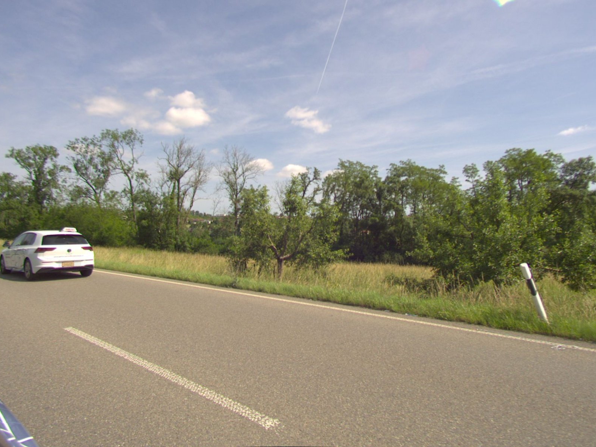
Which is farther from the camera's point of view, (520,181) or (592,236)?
(520,181)

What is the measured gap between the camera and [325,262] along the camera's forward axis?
15.3m

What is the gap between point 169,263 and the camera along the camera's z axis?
18.2m

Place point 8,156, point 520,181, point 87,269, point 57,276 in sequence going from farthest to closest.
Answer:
point 8,156
point 520,181
point 87,269
point 57,276

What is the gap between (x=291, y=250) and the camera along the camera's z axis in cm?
1581

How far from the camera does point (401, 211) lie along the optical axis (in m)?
50.3

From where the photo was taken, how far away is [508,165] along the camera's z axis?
1949 inches

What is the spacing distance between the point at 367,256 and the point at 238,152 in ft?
80.5

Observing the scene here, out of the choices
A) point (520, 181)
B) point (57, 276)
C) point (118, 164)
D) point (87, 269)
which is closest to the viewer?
point (57, 276)

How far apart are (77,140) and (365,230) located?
170 ft

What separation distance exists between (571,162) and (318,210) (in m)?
43.8

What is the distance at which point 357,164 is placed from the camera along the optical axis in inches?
2334

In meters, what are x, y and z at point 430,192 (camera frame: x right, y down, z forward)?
(19.20, -4.42, 54.53)

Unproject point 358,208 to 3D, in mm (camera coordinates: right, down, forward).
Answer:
(9377, -2295, 57325)

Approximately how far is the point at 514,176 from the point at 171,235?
46.5 metres

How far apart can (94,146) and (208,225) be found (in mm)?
28808

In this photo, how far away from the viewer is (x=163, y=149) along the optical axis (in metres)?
53.3

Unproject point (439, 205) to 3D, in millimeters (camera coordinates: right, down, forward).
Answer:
(22453, -2716, 59377)

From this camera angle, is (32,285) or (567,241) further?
(567,241)

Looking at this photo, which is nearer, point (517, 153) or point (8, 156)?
point (517, 153)

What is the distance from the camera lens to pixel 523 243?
47606 mm

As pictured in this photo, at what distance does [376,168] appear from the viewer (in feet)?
201

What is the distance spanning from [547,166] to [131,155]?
60.0m
